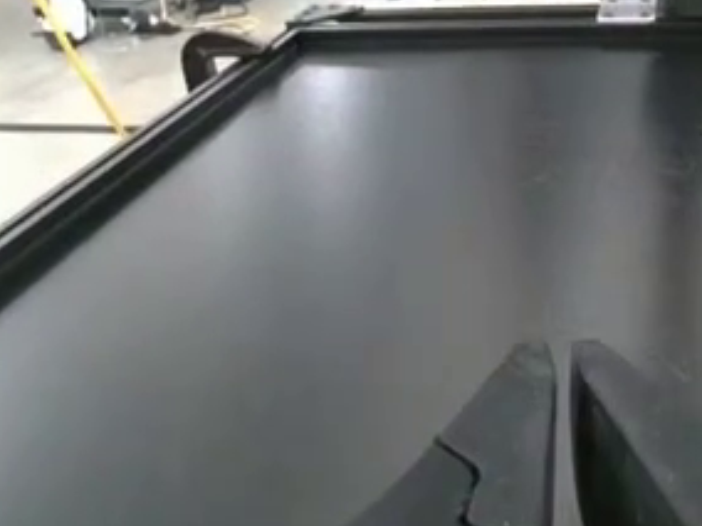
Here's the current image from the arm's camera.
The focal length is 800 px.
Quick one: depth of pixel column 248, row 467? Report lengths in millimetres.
312
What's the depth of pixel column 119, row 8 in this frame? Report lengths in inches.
178.6
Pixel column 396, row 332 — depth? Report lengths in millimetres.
368
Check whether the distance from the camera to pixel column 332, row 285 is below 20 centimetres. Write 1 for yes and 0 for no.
0
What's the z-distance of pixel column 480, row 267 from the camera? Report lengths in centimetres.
40.1
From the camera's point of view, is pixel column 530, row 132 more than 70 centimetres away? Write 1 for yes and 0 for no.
0
